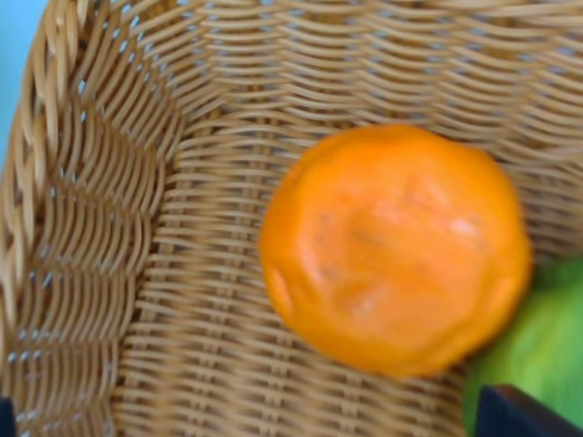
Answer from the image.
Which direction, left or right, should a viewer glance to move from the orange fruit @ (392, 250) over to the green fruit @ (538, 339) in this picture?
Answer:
right
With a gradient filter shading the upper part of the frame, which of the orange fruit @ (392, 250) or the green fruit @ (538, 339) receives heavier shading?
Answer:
the orange fruit
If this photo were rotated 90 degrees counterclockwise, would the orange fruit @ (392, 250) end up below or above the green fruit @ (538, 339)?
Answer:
below
